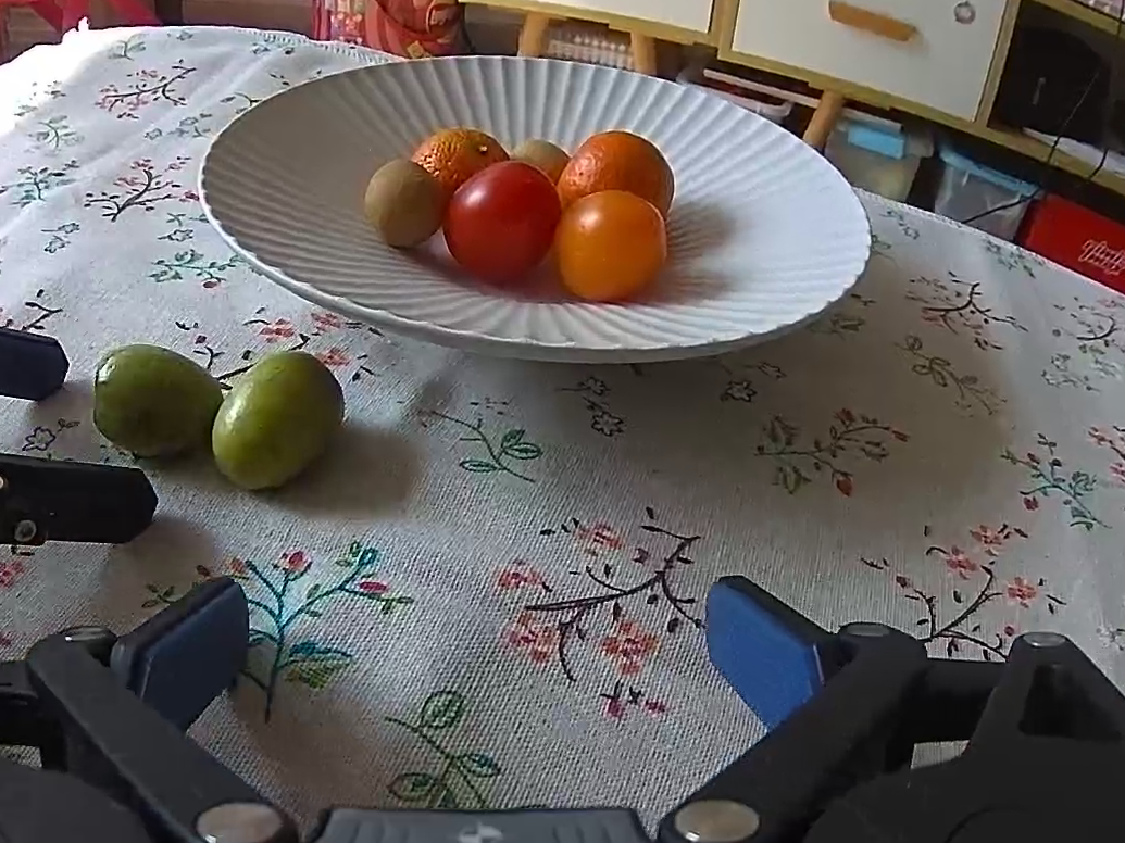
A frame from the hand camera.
the red tomato seen at (503, 217) est. width: 3.2 centimetres
the small brown round fruit seen at (407, 202) grasp width: 2.3 centimetres
camera depth of the orange oval fruit seen at (612, 159): 24.2 centimetres
